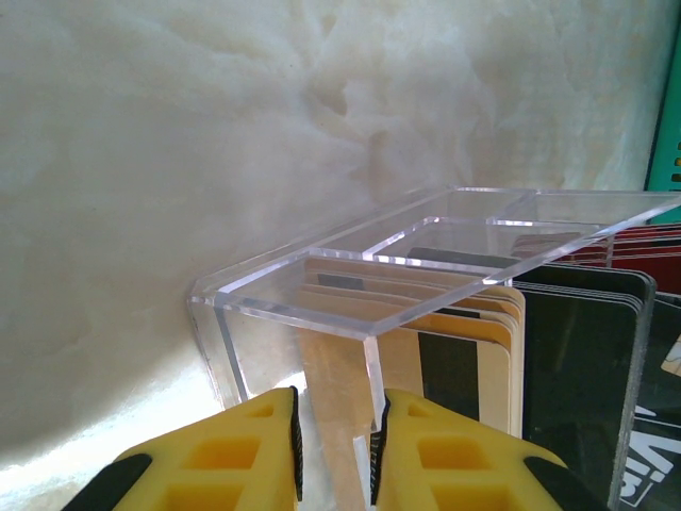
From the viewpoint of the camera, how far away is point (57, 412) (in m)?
0.087

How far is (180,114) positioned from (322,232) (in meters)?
0.050

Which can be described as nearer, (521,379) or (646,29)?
(521,379)

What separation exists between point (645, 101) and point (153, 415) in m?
0.334

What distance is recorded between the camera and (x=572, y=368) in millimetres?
93

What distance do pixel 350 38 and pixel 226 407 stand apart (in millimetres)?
106

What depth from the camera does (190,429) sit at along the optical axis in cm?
7.2

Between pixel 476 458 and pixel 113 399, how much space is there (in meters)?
0.077

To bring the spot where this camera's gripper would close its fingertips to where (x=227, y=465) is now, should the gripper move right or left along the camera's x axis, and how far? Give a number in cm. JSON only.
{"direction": "left", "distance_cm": 1.9}

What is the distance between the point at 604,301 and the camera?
8.5 cm

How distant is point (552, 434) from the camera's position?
0.332ft

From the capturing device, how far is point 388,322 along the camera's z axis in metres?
0.074

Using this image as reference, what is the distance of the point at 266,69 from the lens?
0.331ft

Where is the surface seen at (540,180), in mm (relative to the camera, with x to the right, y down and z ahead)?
(100, -38, 201)

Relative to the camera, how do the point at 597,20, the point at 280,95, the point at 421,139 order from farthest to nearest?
the point at 597,20, the point at 421,139, the point at 280,95

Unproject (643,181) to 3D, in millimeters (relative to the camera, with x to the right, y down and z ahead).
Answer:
(227, -57, 303)

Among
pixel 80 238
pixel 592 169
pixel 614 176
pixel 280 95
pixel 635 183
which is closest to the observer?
pixel 80 238

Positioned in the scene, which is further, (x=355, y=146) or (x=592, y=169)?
(x=592, y=169)

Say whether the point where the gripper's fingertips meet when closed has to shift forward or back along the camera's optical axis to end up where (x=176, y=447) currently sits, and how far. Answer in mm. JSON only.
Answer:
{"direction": "back", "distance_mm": 28}

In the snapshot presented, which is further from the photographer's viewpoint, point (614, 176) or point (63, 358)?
point (614, 176)

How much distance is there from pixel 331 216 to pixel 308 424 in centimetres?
6.6

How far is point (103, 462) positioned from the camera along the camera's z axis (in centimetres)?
9.5

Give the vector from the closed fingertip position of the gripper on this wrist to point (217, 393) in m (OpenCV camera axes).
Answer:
(-0.031, 0.001, 0.017)

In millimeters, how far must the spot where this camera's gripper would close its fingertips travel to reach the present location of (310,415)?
41

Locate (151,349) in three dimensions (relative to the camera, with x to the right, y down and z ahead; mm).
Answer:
(-42, 21, 97)

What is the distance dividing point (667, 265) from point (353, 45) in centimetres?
10.0

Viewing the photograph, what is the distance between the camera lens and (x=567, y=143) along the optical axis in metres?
0.212
